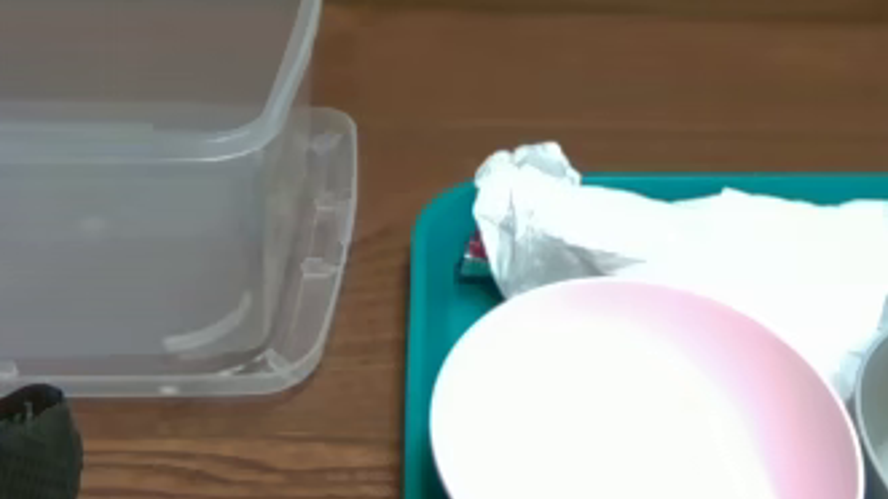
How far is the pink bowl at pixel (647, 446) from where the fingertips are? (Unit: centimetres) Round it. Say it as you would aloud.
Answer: Twenty-one centimetres.
